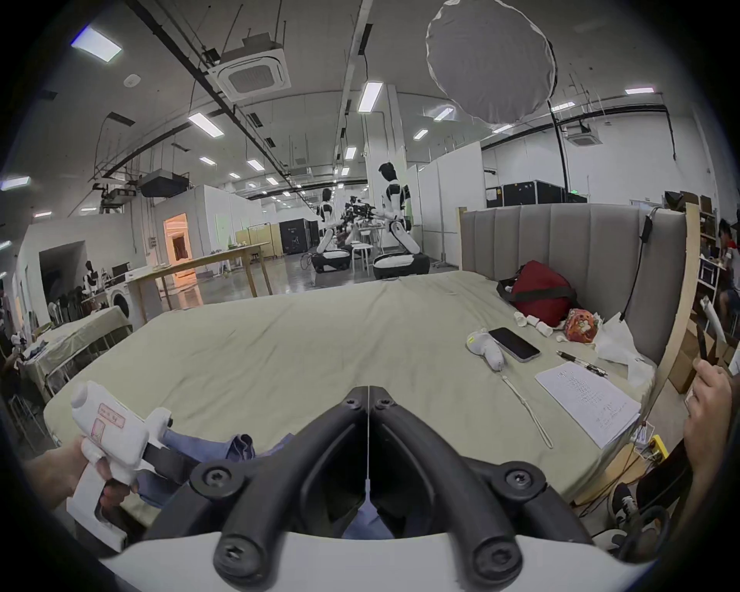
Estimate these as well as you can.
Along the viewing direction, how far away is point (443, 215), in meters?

Around 3.165 meters.

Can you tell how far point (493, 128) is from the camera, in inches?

It's 221.1 inches away.

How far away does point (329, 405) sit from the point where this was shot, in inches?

13.7 inches, roughly.

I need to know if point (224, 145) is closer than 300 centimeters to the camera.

no

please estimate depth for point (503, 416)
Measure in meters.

That's 0.272 meters.

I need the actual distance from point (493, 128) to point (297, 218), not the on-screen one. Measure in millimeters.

About 8029 millimeters apart.

